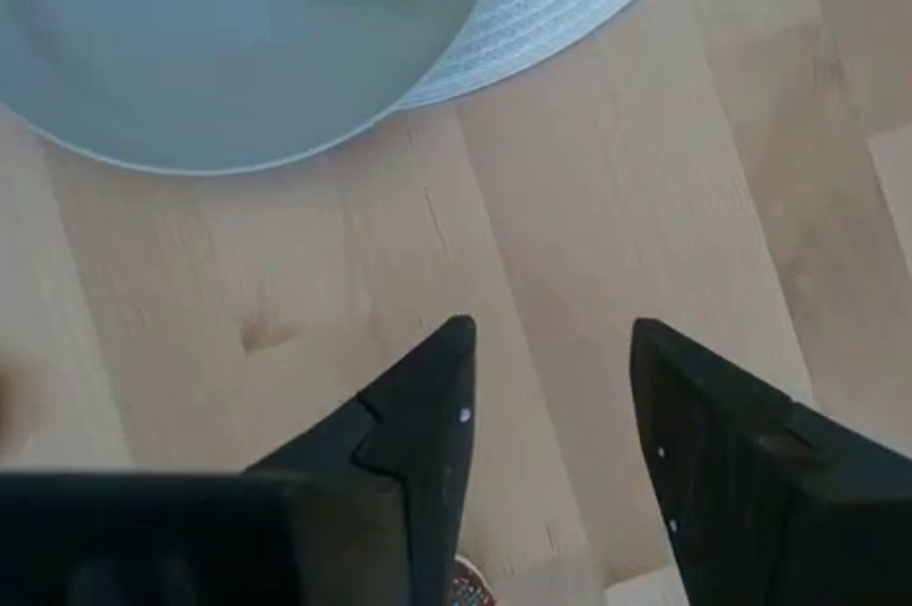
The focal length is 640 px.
Q1. Estimate the gripper-frame move that brings the fingertips to the grey plate @ (130, 81). I need it in cm.
A1. It's 13.2cm to the left, 3.6cm up and 11.8cm forward.

